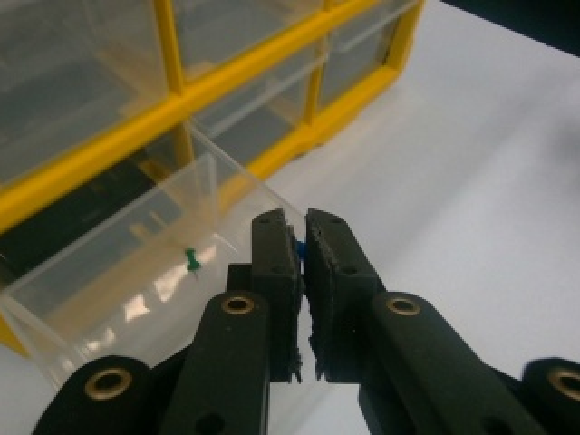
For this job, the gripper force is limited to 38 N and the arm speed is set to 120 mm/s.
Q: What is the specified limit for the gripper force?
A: The limit is 38 N.
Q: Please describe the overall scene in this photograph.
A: A black two-fingered gripper reaches toward a yellow-framed storage cabinet with transparent drawers, which stands on a pale surface. One of the drawers is pulled open and holds a small green pushpin. A small blue object is visible between the gripper's fingertips.
Q: In terms of distance from the camera, does the green pushpin located at (x=194, y=263) exceed the point at (x=406, y=345)? (Y/N)
A: Y.
Q: What's the distance from my viewpoint to the point at (x=113, y=231)?
A: Roughly 7.0 inches.
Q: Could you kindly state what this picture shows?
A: The picture shows a black robotic gripper positioned near an open transparent drawer of a yellow storage unit on a light-coloured surface.
Q: From where the camera stands, is the point at (x=156, y=290) or the point at (x=180, y=209) closer?
A: Closer: the point at (x=180, y=209)
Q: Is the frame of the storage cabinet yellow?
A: Yes, the frame of the cabinet is yellow.
